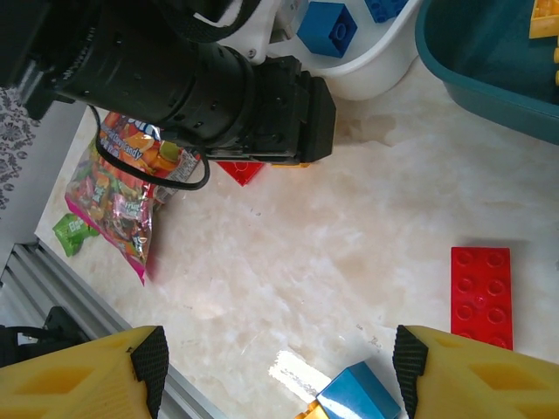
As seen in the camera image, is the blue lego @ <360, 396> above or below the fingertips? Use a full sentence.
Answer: In the camera image, the blue lego @ <360, 396> is below the fingertips.
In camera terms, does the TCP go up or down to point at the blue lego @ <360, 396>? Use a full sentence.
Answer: It has to go down to point at the blue lego @ <360, 396>.
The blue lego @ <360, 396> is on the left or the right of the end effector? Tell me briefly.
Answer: Pretty sure it's right.
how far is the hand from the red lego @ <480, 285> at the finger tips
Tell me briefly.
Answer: About 16.3 cm straight-line.
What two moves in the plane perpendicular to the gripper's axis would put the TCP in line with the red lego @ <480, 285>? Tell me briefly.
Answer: The gripper should go 12.0 cm right and 5.5 cm down.
